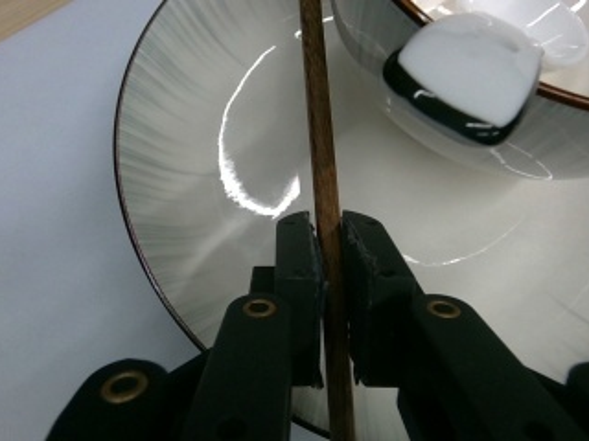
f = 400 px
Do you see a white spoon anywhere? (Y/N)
Y.
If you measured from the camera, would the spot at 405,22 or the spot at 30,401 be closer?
The spot at 405,22.
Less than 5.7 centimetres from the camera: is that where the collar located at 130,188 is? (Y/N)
No collar in this image.
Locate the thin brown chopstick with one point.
319,138
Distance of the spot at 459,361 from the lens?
5.6 centimetres.
